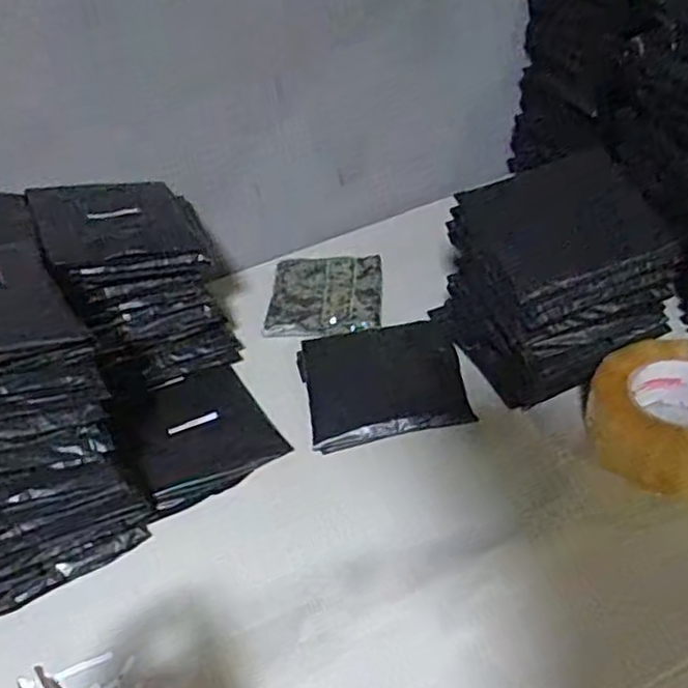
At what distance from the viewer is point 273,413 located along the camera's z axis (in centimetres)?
64.3

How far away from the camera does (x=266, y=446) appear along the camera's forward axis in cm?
61.1

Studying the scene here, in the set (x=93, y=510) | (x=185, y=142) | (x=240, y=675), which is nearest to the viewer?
(x=240, y=675)

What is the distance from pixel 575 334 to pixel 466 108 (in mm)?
408

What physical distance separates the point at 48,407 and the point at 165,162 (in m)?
0.34

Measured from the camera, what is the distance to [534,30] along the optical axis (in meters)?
0.84

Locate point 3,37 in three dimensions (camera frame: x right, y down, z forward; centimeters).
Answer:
(-29.2, -25.9, 64.1)

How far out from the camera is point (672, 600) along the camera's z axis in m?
0.50

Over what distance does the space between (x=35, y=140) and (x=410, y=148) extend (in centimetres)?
42.0

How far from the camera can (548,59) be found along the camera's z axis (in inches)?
32.53

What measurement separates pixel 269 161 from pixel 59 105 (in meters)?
0.22

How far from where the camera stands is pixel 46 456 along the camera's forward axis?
19.60 inches

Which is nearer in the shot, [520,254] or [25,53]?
[520,254]

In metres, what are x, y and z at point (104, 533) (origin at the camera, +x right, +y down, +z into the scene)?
(-0.182, 0.144, 0.521)

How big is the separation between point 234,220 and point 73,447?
37.4 cm

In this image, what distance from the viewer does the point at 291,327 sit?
28.27 inches

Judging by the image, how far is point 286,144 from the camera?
81.2 centimetres

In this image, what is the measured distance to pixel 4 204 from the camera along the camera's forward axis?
644mm

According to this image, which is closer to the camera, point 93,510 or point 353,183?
point 93,510

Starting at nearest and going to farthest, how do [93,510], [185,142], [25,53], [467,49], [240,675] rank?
[240,675], [93,510], [25,53], [185,142], [467,49]

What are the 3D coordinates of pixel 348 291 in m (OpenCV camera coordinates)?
(0.005, -0.053, 0.757)

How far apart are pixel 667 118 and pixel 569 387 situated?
0.854ft

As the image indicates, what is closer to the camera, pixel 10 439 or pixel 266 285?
pixel 10 439
